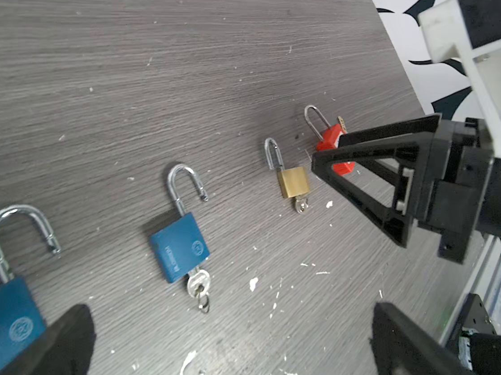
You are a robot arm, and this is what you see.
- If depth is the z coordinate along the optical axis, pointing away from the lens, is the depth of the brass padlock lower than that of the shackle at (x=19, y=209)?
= no
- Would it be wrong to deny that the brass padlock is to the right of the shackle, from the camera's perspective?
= yes
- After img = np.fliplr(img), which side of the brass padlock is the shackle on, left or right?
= right
